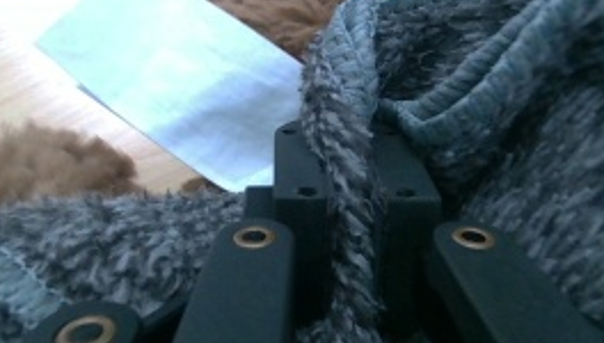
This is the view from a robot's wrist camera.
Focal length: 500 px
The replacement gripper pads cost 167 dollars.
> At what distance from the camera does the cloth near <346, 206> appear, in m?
Roughly 0.092 m from the viewpoint.
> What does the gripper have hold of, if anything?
A fold of fuzzy grey fabric
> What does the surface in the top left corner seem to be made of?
Light-coloured wood
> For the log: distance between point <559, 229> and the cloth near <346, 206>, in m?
Best guess: 0.041 m.
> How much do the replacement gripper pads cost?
They cost 167 dollars.
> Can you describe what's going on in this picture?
A dark gripper with brass-coloured rings at its joints is closed around a fold of fuzzy grey fabric with blue-grey stitched edging. Behind it are some fluffy brown material and a pale, flat sheet lying on a light wood-like surface.
